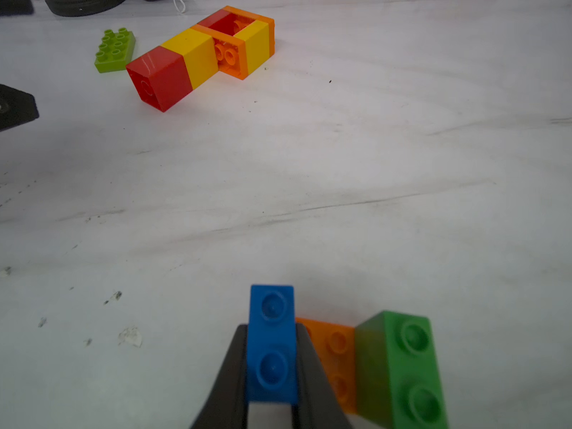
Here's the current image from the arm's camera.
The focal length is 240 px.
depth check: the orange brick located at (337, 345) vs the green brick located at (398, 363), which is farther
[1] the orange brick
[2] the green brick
[1]
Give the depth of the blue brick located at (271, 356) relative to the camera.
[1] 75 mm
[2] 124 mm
[1]
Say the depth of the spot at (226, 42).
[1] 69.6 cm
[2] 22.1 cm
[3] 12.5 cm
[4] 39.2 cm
[2]
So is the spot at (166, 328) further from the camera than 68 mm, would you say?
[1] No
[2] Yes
[2]
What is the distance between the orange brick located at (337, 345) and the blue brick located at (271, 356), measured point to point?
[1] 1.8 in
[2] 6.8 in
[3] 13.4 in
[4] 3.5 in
[1]
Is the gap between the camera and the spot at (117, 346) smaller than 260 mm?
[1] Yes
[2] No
[1]
